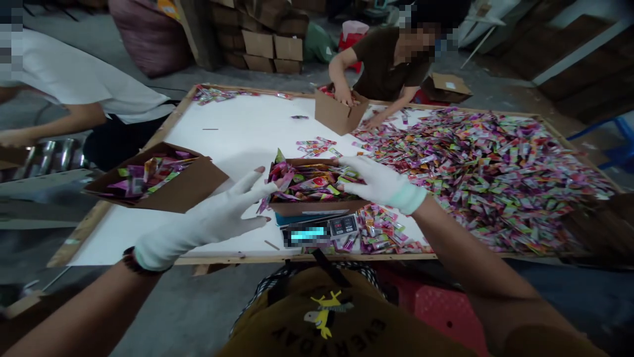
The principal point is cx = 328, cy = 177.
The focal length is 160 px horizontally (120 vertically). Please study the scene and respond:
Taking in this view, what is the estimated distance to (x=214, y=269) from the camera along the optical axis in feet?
1.801

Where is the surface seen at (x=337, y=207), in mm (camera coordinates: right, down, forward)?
(26, 113, 441)

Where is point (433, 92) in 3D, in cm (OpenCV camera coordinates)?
(89.6, -95.9, 134.7)

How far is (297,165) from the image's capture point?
1.296ft

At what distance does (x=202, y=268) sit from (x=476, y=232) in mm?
1086

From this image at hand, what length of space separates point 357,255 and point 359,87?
4.168 feet

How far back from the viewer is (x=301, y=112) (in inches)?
36.62

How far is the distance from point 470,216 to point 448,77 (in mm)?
1511

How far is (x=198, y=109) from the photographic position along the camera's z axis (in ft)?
2.876

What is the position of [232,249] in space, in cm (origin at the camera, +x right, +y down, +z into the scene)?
(-35.2, 35.1, 57.6)

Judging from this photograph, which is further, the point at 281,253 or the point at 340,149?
the point at 340,149

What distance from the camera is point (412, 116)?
107.7 centimetres

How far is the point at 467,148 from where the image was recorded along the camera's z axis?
72.0cm

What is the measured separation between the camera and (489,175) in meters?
0.756

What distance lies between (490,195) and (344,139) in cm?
78.5

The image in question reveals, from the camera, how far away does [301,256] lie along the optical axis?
1.804 ft

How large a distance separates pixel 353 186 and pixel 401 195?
75 mm

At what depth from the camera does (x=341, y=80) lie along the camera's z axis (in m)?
0.739

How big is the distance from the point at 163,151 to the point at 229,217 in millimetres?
518
